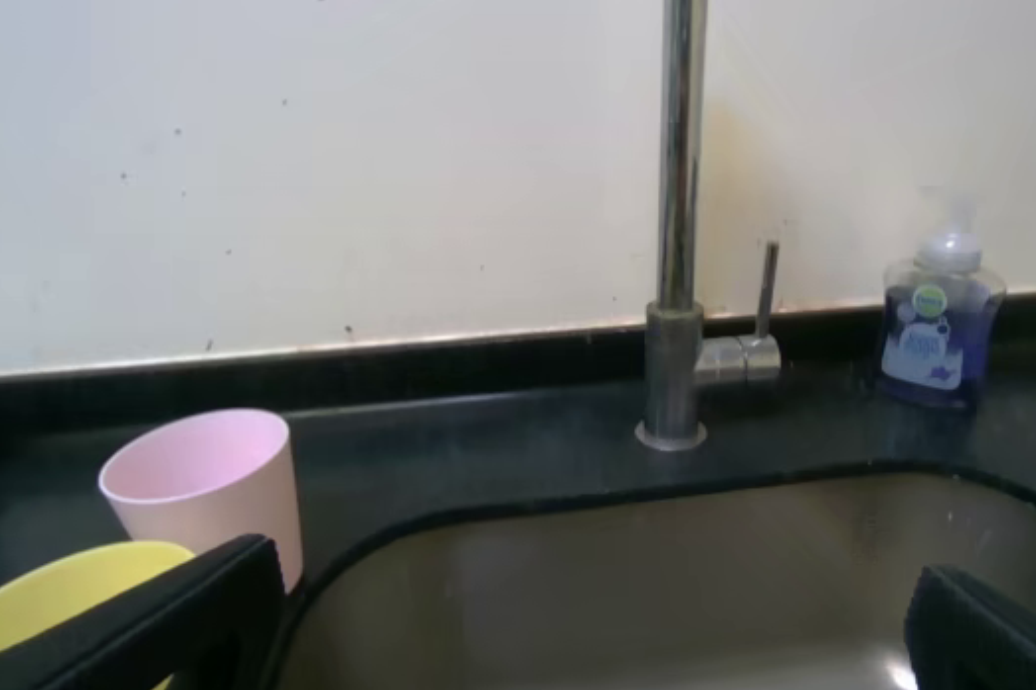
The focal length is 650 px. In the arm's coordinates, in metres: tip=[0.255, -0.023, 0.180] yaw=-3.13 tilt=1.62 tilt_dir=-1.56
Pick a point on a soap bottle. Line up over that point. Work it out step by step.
Soap bottle: at (944, 323)
Going straight down, the gripper lands: below the picture
Error right in the picture ≈ 0.230 m
Error up in the picture ≈ 0.355 m
Picture right, in the arm's axes = (cos(yaw), sin(yaw)) = (cos(-3.13), sin(-3.13)) = (-1.000, -0.012)
Picture up, in the arm's axes = (-sin(yaw), cos(yaw)) = (0.012, -1.000)
Move = error right × picture right + error up × picture up = 0.230 × (-1.000, -0.012) + 0.355 × (0.012, -1.000) = (-0.226, -0.358) m
New position = tip + move = (0.255, -0.023) + (-0.226, -0.358) = (0.029, -0.381) m
Length of the move = √((-0.226)² + (-0.358)²) = 0.423 m
Already lined up (within 0.02 m)? 0.423 ≥ 0.02, so no
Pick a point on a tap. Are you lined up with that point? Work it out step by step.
Tap: at (677, 216)
Going straight down, the gripper lands: below the picture
Error right in the picture ≈ 0.038 m
Error up in the picture ≈ 0.294 m
Picture right, in the arm's axes = (cos(yaw), sin(yaw)) = (cos(-3.13), sin(-3.13)) = (-1.000, -0.012)
Picture up, in the arm's axes = (-sin(yaw), cos(yaw)) = (0.012, -1.000)
Move = error right × picture right + error up × picture up = 0.038 × (-1.000, -0.012) + 0.294 × (0.012, -1.000) = (-0.034, -0.294) m
New position = tip + move = (0.255, -0.023) + (-0.034, -0.294) = (0.221, -0.317) m
Length of the move = √((-0.034)² + (-0.294)²) = 0.296 m
Lined up (within 0.02 m)? 0.296 ≥ 0.02, so no
